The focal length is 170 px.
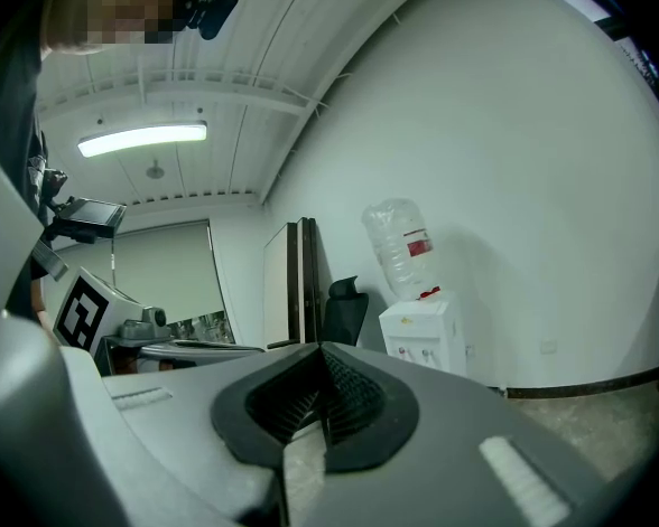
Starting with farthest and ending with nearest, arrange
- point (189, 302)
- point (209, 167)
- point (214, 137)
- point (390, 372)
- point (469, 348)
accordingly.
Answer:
point (189, 302)
point (209, 167)
point (214, 137)
point (469, 348)
point (390, 372)

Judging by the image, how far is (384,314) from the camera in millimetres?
718

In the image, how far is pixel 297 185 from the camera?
1927 mm

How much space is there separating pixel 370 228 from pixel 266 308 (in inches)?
68.02

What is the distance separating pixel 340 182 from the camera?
1.40 m

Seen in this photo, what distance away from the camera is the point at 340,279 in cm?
161.7

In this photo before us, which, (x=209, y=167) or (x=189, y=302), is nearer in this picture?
(x=209, y=167)

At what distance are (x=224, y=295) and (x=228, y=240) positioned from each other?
85.7 cm

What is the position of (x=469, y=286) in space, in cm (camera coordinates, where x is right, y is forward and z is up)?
(75.3, 76.7, -12.7)

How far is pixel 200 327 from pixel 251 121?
2.72 m

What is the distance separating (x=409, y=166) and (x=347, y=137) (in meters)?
0.65

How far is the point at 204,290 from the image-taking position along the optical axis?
2132 millimetres

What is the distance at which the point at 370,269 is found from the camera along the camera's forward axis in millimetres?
1315

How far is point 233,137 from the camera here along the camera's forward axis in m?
1.45

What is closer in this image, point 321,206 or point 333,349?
point 333,349

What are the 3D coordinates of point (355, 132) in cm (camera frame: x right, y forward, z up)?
(21.5, 114.6, 104.4)

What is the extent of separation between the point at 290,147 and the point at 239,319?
2.39 metres

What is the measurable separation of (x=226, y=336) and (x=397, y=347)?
247.3cm

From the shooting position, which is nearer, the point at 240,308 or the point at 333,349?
the point at 333,349

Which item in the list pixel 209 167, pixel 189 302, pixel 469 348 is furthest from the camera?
pixel 189 302

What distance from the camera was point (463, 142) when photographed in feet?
2.08

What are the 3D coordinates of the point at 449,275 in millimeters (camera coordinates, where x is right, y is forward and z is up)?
(680, 845, -70)

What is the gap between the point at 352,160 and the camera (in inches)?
48.94
